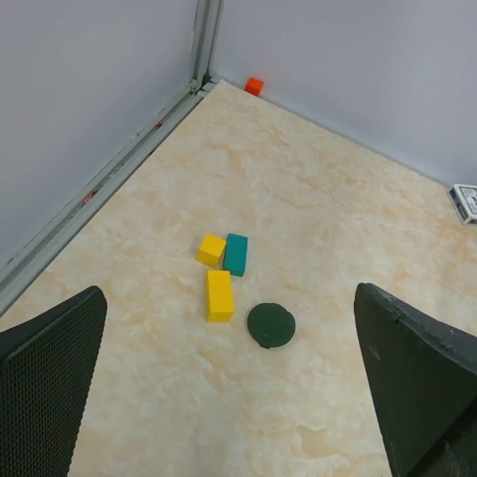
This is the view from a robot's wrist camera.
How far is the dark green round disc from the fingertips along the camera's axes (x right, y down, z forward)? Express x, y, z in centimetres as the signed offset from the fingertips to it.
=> (4.5, 7.1, 31.5)
